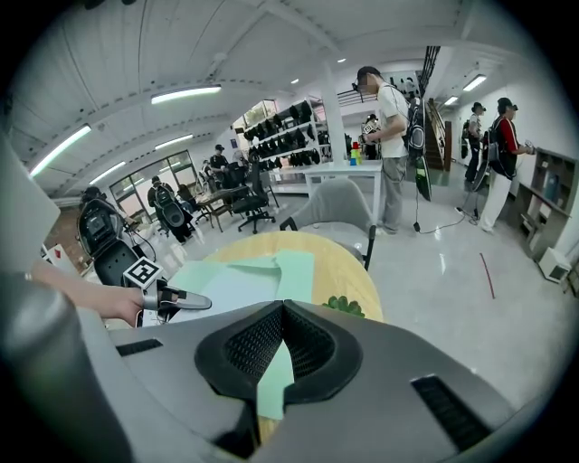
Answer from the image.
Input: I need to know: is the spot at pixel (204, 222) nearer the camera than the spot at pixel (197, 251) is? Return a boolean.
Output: false
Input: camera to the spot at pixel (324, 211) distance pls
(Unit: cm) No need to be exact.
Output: 87
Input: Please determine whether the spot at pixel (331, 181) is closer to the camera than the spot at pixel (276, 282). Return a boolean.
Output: false
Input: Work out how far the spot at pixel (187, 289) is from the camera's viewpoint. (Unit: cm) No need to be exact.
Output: 37
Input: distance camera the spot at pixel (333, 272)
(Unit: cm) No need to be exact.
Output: 32
